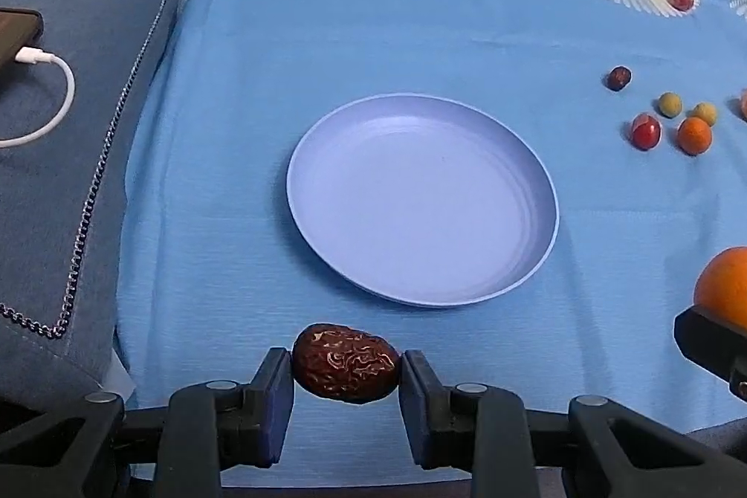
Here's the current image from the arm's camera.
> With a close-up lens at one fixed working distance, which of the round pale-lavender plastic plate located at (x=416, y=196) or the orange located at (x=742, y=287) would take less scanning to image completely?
The orange.
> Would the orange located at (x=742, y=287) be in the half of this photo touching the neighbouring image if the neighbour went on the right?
Yes.
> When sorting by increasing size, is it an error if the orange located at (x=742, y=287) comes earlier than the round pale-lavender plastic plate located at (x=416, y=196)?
No.
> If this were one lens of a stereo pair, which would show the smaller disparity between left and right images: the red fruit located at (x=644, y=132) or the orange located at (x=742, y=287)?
The red fruit.
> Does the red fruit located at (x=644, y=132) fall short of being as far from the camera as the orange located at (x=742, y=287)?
No.
